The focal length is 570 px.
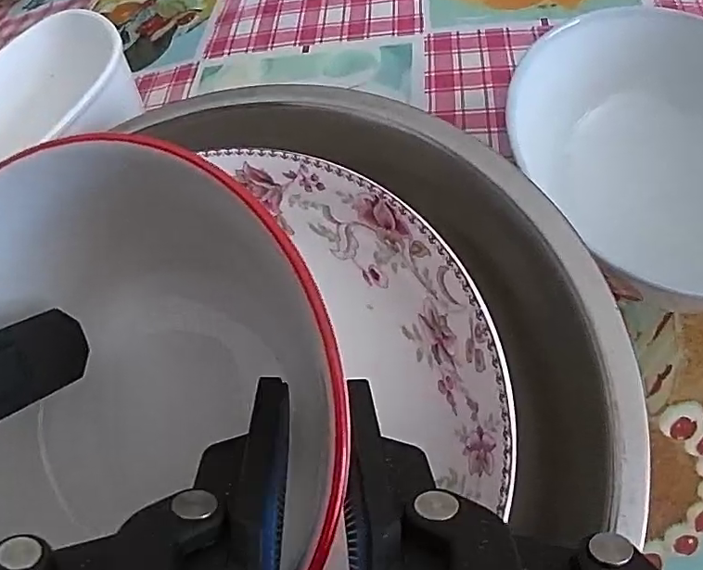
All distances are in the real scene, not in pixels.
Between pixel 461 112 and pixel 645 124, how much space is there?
0.273ft

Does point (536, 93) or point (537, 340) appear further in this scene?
point (536, 93)

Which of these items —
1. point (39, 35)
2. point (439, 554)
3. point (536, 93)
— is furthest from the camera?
point (39, 35)

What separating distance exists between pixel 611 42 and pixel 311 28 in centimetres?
16.6

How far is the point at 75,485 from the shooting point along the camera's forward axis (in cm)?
13.8

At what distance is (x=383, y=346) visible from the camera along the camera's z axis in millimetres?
158

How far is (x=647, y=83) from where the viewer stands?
180mm

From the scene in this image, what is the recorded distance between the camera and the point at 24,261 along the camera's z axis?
125 mm

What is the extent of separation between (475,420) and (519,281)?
0.035 metres

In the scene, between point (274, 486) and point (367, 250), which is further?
point (367, 250)

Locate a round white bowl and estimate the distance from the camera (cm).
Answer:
(673, 157), 17.3 cm

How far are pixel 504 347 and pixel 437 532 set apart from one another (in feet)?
0.209

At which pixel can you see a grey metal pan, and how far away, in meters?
(560, 259), 0.131 meters

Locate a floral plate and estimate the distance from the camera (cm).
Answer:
(422, 315), 15.1 cm

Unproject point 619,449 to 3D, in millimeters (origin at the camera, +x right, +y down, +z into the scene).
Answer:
(57, 35, 108)

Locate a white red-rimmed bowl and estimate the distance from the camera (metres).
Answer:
[126,323], 0.145 metres

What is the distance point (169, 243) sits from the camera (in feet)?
0.424

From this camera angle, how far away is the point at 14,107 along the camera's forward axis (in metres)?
0.265

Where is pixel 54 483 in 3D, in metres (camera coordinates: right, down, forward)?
(-0.082, 0.057, 0.137)

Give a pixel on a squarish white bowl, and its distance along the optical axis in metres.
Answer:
(33, 92), 0.268 metres

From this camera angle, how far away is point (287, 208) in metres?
0.173

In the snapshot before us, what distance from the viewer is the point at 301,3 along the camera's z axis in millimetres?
295
